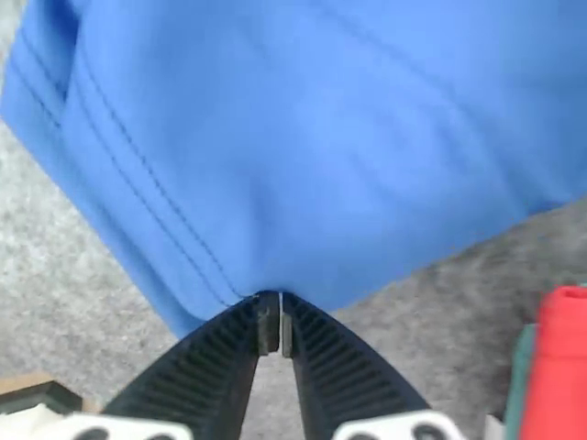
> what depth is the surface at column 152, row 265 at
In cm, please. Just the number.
13.8
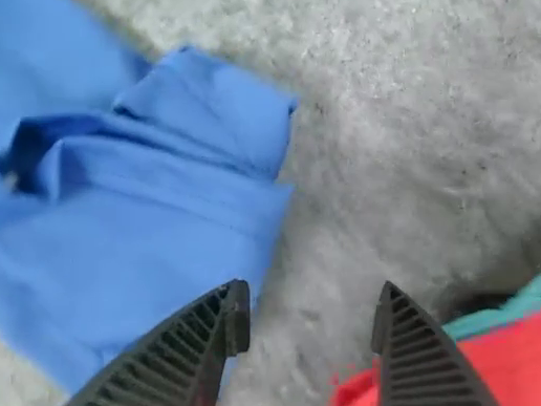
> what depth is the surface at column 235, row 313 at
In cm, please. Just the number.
11.9
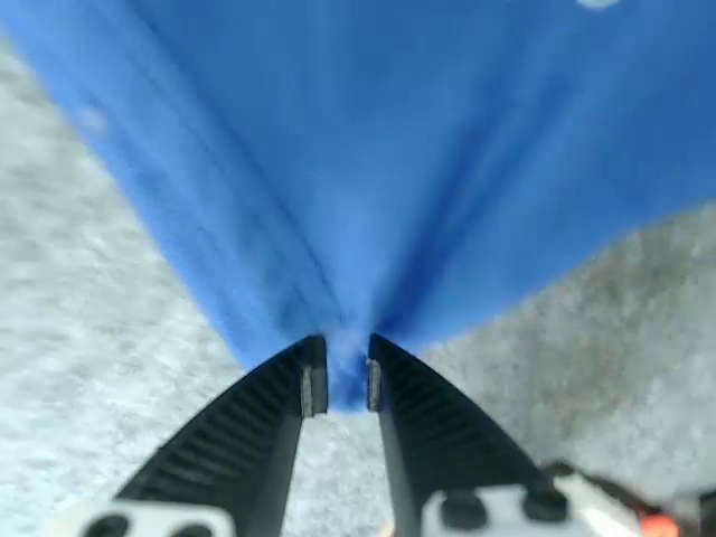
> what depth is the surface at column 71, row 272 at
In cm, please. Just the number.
12.5
